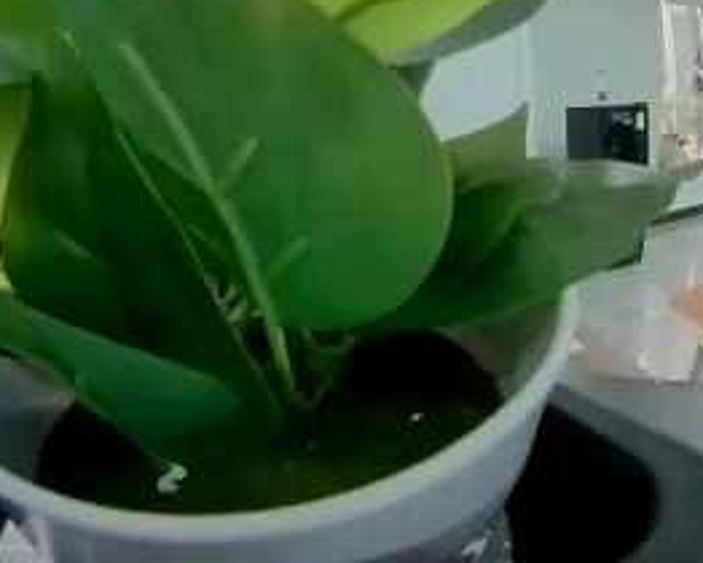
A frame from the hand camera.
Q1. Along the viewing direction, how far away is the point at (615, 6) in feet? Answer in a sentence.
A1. That's 8.3 feet.

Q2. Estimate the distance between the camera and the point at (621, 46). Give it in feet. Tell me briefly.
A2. Approximately 8.7 feet.

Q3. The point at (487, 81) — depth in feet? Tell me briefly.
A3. Roughly 8.1 feet from the viewpoint.

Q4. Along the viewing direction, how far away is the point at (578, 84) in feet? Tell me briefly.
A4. Around 8.8 feet.

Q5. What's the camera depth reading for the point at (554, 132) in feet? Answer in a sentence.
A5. That's 9.1 feet.

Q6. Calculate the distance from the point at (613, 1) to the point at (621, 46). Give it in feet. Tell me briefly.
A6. Roughly 1.2 feet in a straight line.

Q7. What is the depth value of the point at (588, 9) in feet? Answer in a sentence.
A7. I'd estimate 8.2 feet.

